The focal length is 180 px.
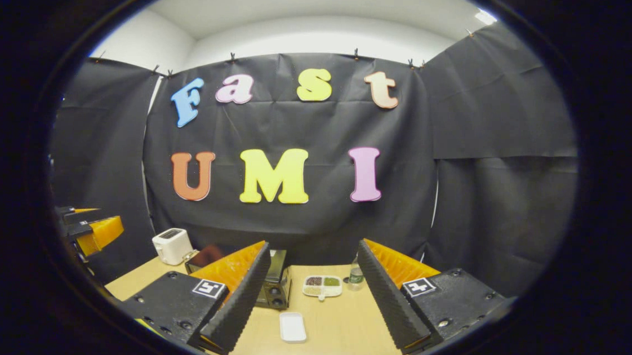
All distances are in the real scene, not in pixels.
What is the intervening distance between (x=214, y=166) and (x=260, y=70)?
0.692 meters

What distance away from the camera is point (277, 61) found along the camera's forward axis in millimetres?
839

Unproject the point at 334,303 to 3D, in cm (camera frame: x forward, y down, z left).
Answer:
(50.0, 52.9, -7.8)

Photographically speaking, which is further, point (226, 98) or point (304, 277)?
point (226, 98)

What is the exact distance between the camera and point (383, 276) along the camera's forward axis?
3.32 inches

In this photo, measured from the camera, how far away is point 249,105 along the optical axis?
84.1cm

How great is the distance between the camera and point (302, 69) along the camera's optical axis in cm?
85.2

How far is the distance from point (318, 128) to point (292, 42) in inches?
30.79

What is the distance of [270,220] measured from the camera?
2.781ft

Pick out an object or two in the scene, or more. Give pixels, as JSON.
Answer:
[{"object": "white rectangular tray", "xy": [292, 326]}]

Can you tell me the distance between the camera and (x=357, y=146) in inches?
33.26

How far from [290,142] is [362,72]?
0.641 meters

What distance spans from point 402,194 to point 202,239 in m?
1.082

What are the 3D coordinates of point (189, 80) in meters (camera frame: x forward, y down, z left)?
(0.738, -0.688, 0.782)

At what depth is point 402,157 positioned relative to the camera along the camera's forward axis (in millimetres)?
843

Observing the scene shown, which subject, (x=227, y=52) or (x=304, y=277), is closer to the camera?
(x=304, y=277)

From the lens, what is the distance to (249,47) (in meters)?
0.843
